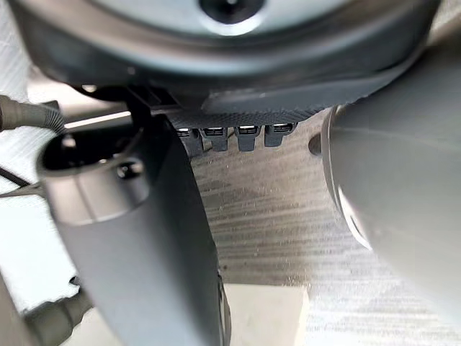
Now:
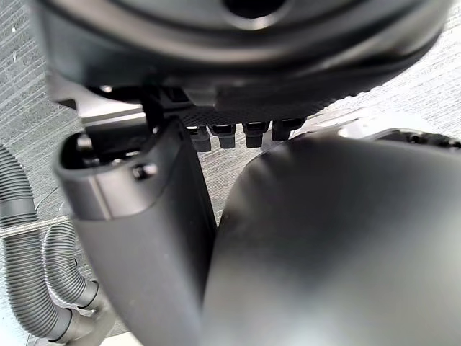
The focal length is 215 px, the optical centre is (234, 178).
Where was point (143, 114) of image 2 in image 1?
moved
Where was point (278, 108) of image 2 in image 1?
on the gripper
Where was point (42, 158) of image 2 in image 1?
hidden
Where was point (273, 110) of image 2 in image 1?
on the gripper
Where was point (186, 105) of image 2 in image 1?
on the gripper
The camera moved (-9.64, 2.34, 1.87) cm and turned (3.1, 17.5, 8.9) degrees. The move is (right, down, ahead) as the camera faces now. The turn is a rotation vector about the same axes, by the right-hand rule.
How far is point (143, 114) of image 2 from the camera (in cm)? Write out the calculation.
In image 1: it moved, so can't triangulate
Depth ~ 5.5 cm
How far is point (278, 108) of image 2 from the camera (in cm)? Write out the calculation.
In image 1: it moves with the camera, so can't triangulate
Depth ~ 7.8 cm
